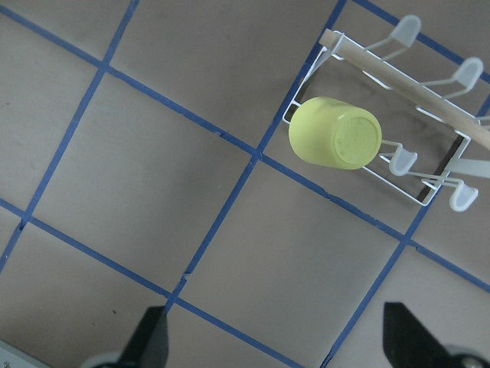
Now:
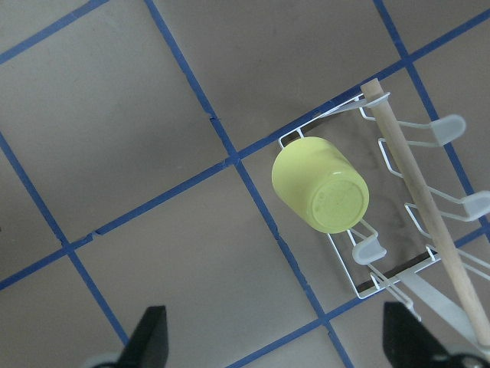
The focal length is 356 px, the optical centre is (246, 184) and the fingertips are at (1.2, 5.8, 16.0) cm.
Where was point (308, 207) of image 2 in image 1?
[335, 156]
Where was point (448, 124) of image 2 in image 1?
[405, 26]
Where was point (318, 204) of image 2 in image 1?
[341, 149]
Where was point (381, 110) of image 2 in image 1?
[345, 50]
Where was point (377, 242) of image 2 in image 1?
[405, 151]
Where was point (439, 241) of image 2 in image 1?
[453, 120]
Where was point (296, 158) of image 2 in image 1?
[304, 124]
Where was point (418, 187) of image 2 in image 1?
[409, 89]
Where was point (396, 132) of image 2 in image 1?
[366, 58]
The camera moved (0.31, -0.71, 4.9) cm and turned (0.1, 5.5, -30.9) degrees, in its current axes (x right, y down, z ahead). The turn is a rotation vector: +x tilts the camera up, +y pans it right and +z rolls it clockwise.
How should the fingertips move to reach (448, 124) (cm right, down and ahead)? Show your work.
Same point in image 1: (405, 26)
Lens distortion: small
Corrected for the turn = (405, 26) rotated by (-0.1, -5.5, 30.9) degrees = (422, 124)
Parallax in x = 422 - 448 = -26 px
Pixels from centre = 422 - 246 = 176 px
Depth = (focal length * move right - pixels from centre * move ahead) / parallax = (356 * 0.31 - 176 * 4.9) / (-26) = (110.36 - 862.4) / (-26) = -752.04 / (-26) = 28.9 cm
Right of the camera = (x - centre x) * depth / focal length = (448 - 246) * 28.9 / 356 = 16.4 cm
Down from the camera = (y - centre y) * depth / focal length = (124 - 184) * 28.9 / 356 = -4.9 cm
Offset = (right, down, depth) - fingertips = (16.4, -4.9, 28.9) - (1.2, 5.8, 16.0) = (15.2, -10.7, 12.9) cm
Would the fingertips close on that exact spot? no
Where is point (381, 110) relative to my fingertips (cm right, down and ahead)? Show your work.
Same point in image 1: (345, 50)
Lens distortion: small
Corrected for the turn = (345, 50) rotated by (-0.1, -5.5, 30.9) degrees = (363, 114)
Parallax in x = 363 - 381 = -18 px
Pixels from centre = 363 - 246 = 117 px
Depth = (focal length * move right - pixels from centre * move ahead) / parallax = (356 * 0.31 - 117 * 4.9) / (-18) = (110.36 - 573.3) / (-18) = -462.94 / (-18) = 25.7 cm
Right of the camera = (x - centre x) * depth / focal length = (381 - 246) * 25.7 / 356 = 9.7 cm
Down from the camera = (y - centre y) * depth / focal length = (110 - 184) * 25.7 / 356 = -5.3 cm
Offset = (right, down, depth) - fingertips = (9.7, -5.3, 25.7) - (1.2, 5.8, 16.0) = (8.5, -11.1, 9.7) cm
Would the fingertips close on that exact spot? no
